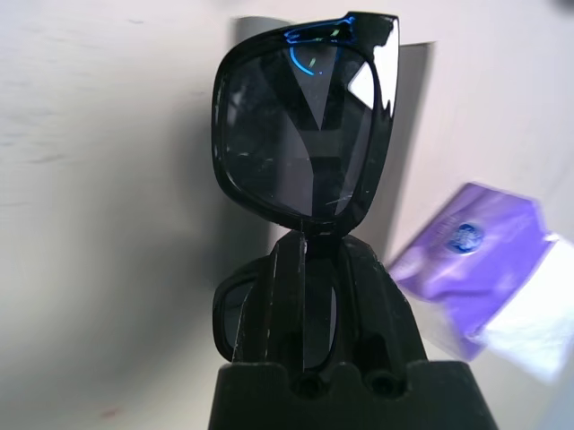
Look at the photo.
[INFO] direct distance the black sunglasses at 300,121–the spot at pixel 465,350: 10 inches.
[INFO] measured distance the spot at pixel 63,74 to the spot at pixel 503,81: 12 inches.
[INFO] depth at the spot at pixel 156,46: 6 inches.
